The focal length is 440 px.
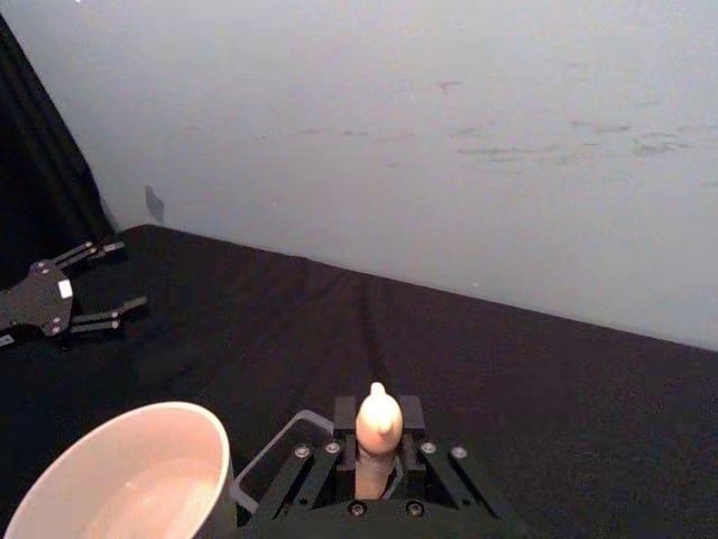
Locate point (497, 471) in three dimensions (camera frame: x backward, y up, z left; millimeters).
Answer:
(-304, -139, -98)

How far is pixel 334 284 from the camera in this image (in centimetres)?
53.9

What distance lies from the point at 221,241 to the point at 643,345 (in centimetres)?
58.3

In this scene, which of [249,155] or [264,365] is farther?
[249,155]

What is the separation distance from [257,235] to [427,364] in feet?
1.209

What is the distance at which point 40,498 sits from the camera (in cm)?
27.3

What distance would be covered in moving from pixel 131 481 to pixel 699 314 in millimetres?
459

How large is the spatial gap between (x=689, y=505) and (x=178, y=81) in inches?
26.42

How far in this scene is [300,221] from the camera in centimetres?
59.2

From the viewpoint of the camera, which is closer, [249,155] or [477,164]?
[477,164]

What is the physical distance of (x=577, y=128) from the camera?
1.106 feet

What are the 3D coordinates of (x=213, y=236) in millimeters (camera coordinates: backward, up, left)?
(-740, 56, 240)

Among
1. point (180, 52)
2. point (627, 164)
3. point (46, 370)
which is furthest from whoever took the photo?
point (180, 52)

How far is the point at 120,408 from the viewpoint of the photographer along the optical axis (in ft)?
1.395

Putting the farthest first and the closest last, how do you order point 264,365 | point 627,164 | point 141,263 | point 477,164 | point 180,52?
point 141,263, point 180,52, point 264,365, point 477,164, point 627,164

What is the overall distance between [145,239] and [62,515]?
0.582 m

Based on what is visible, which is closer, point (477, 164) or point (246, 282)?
point (477, 164)

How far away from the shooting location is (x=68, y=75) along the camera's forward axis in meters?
0.747

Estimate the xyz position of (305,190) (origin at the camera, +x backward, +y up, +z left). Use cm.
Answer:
(-55.3, 9.9, 6.4)

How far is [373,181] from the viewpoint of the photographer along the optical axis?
19.01 inches

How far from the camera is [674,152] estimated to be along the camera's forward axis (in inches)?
12.14

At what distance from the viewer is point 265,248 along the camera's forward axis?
0.670m

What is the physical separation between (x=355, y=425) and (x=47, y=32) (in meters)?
0.873
